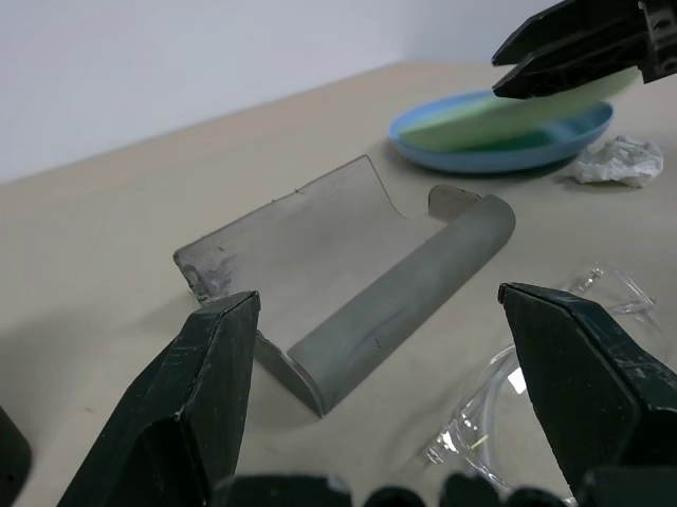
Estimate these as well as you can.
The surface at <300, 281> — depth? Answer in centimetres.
It's 24.0 centimetres away.
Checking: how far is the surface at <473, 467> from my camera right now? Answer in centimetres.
Approximately 13.6 centimetres.
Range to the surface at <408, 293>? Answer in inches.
Approximately 7.5 inches.
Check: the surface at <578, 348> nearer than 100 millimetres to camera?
yep
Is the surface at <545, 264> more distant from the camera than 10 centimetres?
yep
